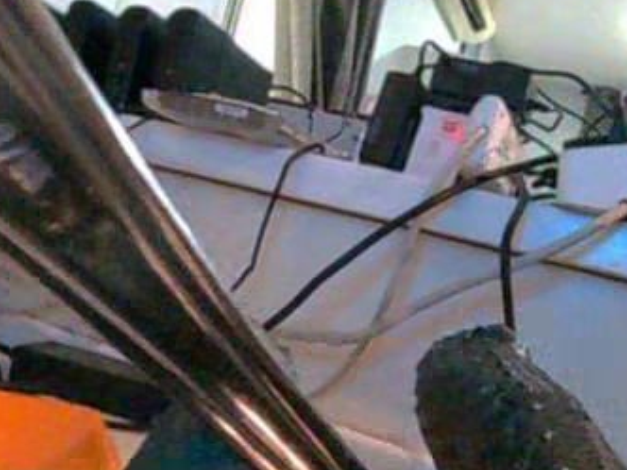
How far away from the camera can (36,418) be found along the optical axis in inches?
14.02

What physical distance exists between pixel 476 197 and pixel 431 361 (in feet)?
1.448

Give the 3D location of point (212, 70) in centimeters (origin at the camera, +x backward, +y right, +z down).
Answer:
(-73.2, -9.6, -15.5)

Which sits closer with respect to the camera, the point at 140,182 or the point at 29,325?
the point at 140,182

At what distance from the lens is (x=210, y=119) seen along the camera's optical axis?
575mm

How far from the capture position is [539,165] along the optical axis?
1.800 ft

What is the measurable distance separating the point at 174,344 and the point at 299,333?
49.4 cm

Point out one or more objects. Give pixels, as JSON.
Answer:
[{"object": "metal utensil", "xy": [87, 235]}]

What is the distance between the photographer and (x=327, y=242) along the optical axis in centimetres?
57.6

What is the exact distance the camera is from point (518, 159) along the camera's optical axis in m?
0.567

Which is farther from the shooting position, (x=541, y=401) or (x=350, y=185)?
(x=350, y=185)

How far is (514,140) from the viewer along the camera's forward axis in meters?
0.565

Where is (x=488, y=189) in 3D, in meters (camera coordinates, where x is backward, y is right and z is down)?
(-0.544, 0.125, -0.032)

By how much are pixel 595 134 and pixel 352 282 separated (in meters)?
0.198

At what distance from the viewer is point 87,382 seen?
0.579 m

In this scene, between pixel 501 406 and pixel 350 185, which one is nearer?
pixel 501 406

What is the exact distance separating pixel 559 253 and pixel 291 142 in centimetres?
21.3

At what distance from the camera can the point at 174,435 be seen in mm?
74
